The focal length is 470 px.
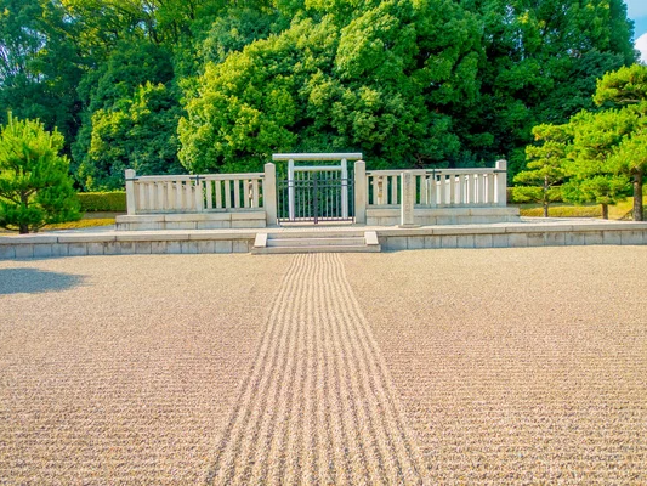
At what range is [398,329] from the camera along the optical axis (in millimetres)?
3158

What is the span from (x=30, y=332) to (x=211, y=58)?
1574 cm

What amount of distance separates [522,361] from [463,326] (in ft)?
2.27

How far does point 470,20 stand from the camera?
15.7m

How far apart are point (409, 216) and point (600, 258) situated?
3.03m

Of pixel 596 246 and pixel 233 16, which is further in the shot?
pixel 233 16

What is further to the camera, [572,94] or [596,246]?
[572,94]

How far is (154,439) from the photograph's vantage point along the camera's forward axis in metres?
1.78

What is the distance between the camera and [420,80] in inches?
607

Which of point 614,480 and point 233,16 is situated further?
point 233,16

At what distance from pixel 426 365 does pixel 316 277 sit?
2.87m

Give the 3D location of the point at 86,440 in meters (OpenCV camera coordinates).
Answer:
(-0.91, 0.76, 1.76)

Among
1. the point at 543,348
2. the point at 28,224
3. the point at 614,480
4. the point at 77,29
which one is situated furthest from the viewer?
the point at 77,29

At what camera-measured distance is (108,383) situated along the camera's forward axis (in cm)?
228

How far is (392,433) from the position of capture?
1807 millimetres

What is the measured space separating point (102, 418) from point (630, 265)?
19.2 ft

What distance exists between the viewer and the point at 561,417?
1922 millimetres

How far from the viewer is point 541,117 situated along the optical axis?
56.6 ft

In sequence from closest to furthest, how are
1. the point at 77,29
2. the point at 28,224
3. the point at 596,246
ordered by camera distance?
the point at 596,246 < the point at 28,224 < the point at 77,29

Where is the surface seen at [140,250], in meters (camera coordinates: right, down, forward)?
(-3.05, 0.13, 7.68)

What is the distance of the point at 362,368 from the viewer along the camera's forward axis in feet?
8.13

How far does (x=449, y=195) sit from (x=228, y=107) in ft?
24.3

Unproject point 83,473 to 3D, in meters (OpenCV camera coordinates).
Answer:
(-0.82, 0.78, 1.56)
